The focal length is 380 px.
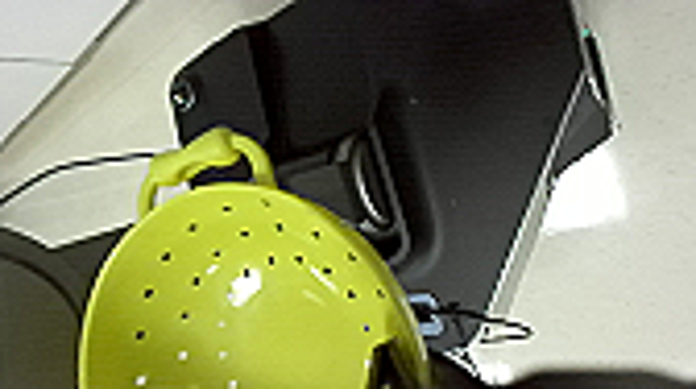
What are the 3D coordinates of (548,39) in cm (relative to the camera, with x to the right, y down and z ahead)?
(20.6, -15.9, 38.2)

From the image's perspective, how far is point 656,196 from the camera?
60.1 cm

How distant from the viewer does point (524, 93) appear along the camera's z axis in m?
0.397

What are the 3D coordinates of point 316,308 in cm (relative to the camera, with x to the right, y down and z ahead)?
(-1.2, 4.6, 15.1)

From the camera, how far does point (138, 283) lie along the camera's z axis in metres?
0.141

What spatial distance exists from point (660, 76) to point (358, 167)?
513 mm

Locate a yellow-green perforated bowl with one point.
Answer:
(250, 300)

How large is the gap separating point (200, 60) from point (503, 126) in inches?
20.44

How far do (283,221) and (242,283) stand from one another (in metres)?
0.035

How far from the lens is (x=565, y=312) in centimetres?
69.2

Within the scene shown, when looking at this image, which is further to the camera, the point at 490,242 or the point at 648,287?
the point at 648,287

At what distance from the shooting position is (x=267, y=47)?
62.3 centimetres

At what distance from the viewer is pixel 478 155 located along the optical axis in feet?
1.380

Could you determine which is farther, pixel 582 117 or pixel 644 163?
pixel 644 163

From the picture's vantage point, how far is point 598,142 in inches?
17.25

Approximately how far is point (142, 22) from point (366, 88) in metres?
0.918

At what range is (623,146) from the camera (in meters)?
0.607
